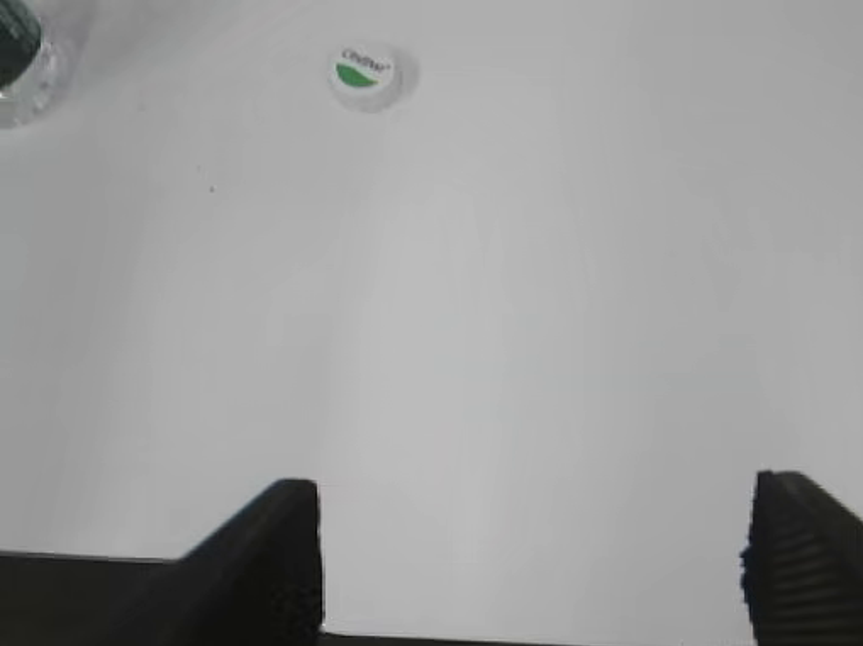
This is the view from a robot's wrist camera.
Straight-line range from the fingertips to the white cap at (x=363, y=68): 343 mm.
The left/right displacement of the bottle at (x=31, y=68) relative to the tool tip is 218 mm left.
Along the camera's viewing axis, the bottle at (x=31, y=68) is 371 mm out.
